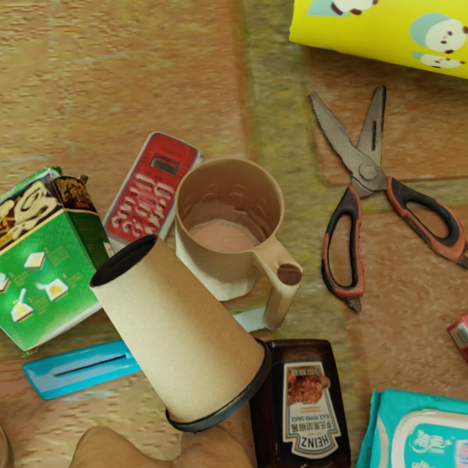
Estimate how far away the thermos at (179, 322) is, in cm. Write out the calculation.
Edge pixels: (101, 265), (240, 408)
Physical span across the line of sight ≈ 14.5 cm
Apparent span = √((240 - 101)² + (408 - 265)²) = 199 px
Focal length ≈ 810 px
Distance from the camera = focal length · physical span / apparent span = 810 · 14.5 / 199 = 59.0 cm
